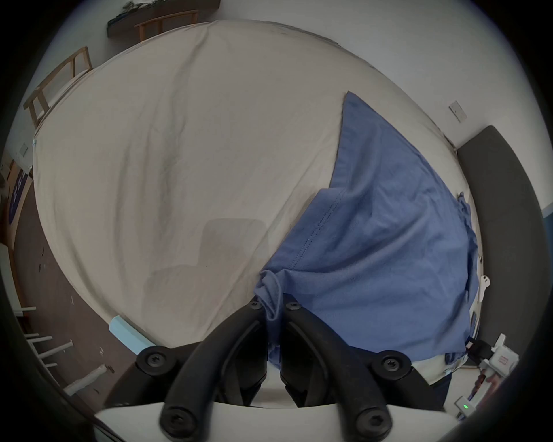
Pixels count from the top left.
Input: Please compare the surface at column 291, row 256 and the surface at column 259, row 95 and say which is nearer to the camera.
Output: The surface at column 291, row 256
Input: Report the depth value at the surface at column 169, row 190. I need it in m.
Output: 0.125 metres
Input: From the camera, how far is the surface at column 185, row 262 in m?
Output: 0.120 metres
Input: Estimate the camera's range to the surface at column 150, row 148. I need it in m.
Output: 0.127 metres
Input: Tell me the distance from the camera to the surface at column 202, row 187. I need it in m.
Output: 0.131 metres
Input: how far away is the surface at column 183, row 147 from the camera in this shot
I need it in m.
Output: 0.135 metres
